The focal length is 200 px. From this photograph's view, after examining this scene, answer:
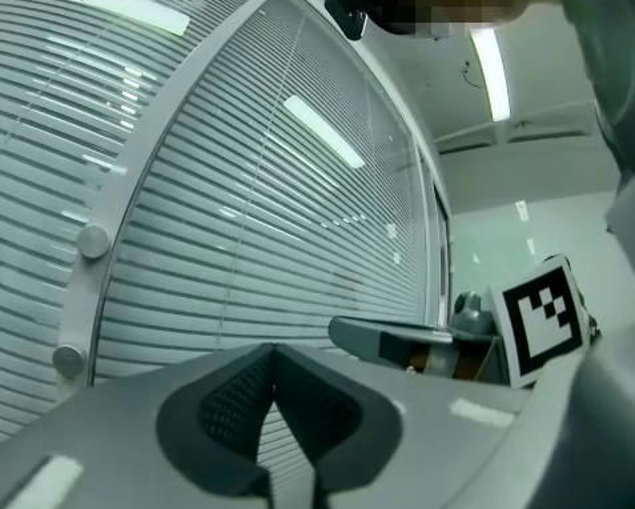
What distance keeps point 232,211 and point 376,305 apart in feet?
1.550

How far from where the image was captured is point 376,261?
0.587 meters

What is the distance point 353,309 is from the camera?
1.572 ft

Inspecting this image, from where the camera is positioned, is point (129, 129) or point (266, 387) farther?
point (129, 129)

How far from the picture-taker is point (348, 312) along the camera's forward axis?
1.513ft

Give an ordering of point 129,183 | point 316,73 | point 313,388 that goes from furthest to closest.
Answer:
1. point 316,73
2. point 129,183
3. point 313,388

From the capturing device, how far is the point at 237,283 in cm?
26.0

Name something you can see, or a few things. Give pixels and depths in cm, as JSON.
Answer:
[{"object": "blinds", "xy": [250, 216], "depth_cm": 28.5}, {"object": "knobs", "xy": [93, 239], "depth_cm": 11.3}]

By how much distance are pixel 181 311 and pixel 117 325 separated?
75mm

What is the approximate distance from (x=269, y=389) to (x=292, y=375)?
24mm

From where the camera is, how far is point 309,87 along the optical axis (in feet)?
1.444

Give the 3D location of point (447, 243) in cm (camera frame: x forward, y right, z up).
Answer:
(221.6, 152.0, 12.1)

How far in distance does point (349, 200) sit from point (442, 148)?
10.358 ft

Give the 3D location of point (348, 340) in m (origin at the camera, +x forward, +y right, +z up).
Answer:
(0.154, 0.025, -0.067)

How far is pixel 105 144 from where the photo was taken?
0.440 ft

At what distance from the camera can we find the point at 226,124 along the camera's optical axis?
258 millimetres

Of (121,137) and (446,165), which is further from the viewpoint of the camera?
(446,165)

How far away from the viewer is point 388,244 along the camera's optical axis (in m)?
0.668
